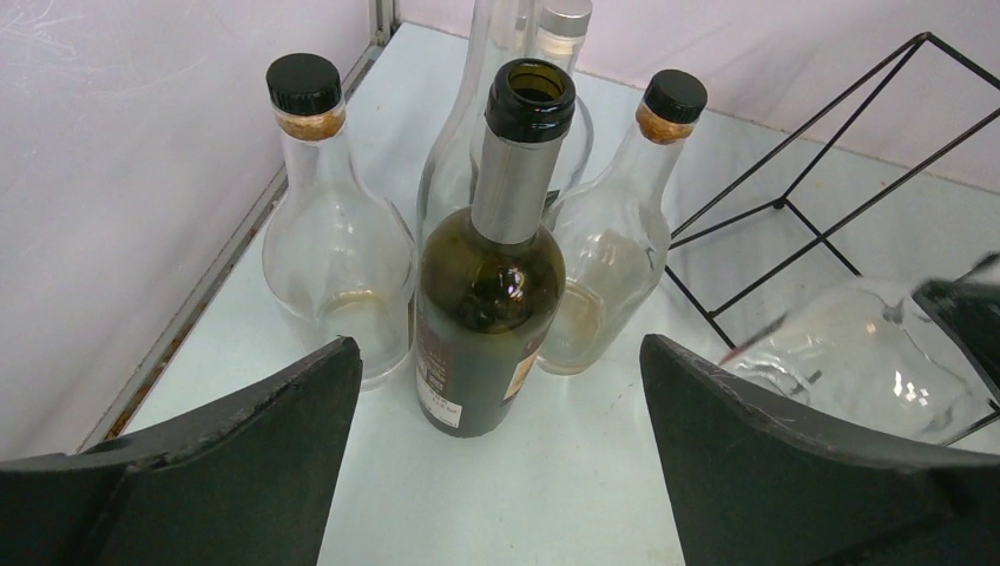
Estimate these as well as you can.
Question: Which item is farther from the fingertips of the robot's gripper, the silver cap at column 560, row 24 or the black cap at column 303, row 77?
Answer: silver cap

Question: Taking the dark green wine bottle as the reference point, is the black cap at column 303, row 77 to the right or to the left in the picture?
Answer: left

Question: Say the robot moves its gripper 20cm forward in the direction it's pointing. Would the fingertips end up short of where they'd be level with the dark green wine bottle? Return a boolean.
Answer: False

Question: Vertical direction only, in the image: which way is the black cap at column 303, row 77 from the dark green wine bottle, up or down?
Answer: up

